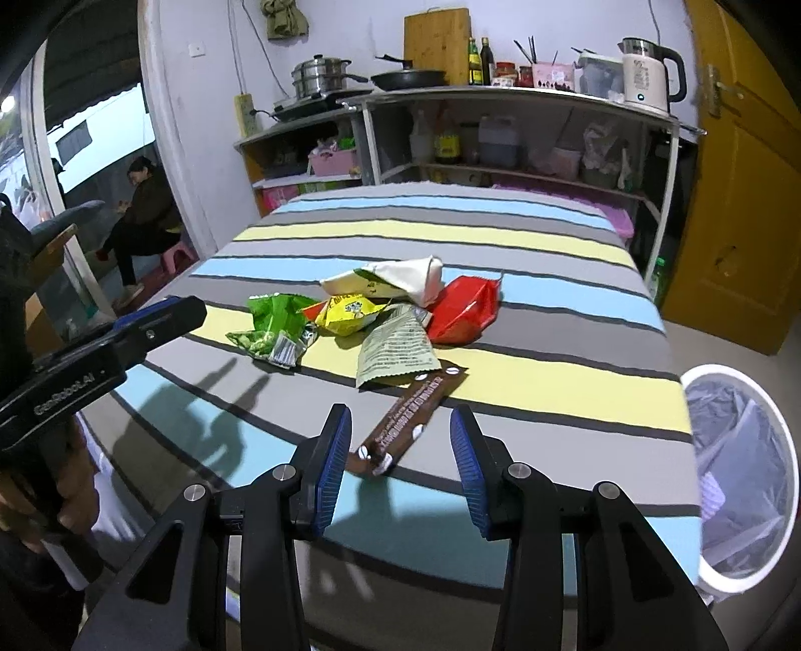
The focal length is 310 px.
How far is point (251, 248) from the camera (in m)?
0.403
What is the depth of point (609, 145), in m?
0.729
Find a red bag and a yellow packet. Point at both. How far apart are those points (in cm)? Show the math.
Red bag: at (465, 306), depth ≈ 21.5 cm
Yellow packet: at (343, 315), depth ≈ 21.8 cm
Gap across the image ≈ 8.7 cm
Depth gap = 21.8 − 21.5 = 0.3 cm
Total distance = √(gap across the image² + depth gap²) = √(8.7² + 0.3²) = 8.7 cm
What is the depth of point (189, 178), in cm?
100.4
